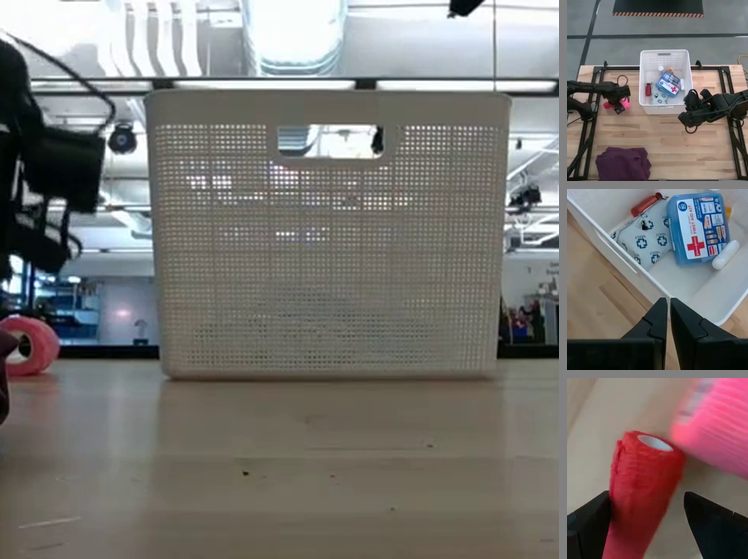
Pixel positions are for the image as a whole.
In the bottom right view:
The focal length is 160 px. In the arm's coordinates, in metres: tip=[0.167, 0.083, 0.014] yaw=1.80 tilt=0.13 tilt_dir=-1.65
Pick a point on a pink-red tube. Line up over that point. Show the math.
Pink-red tube: at (642, 488)
Going straight down, the gripper lands at: (648, 498)
Offset right in the picture ≈ -0.003 m
Offset up in the picture ≈ 0.015 m
Picture right, in the arm's axes = (cos(yaw), sin(yaw)) = (cos(1.80), sin(1.80)) = (-0.227, 0.974)
Picture up, in the arm's axes = (-sin(yaw), cos(yaw)) = (-0.974, -0.227)
Move = offset right · picture right + offset up · picture up = -0.003 · (-0.227, 0.974) + 0.015 · (-0.974, -0.227) = (-0.014, -0.006) m
Goal = tip + move = (0.167, 0.083) + (-0.014, -0.006) = (0.153, 0.077) m
Length of the move = √((-0.014)² + (-0.006)²) = 0.015 m
Lined up before the move (within 0.02 m)? 0.015 < 0.02, so yes
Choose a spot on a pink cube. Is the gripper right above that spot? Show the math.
Pink cube: at (743, 428)
Going straight down, the gripper lands at: (648, 498)
Offset right in the picture ≈ 0.040 m
Offset up in the picture ≈ 0.047 m
Picture right, in the arm's axes = (cos(yaw), sin(yaw)) = (cos(1.80), sin(1.80)) = (-0.227, 0.974)
Picture up, in the arm's axes = (-sin(yaw), cos(yaw)) = (-0.974, -0.227)
Move = offset right · picture right + offset up · picture up = 0.040 · (-0.227, 0.974) + 0.047 · (-0.974, -0.227) = (-0.055, 0.028) m
Goal = tip + move = (0.167, 0.083) + (-0.055, 0.028) = (0.112, 0.111) m
Length of the move = √((-0.055)² + 0.028²) = 0.062 m
Lined up (within 0.02 m)? 0.062 ≥ 0.02, so no
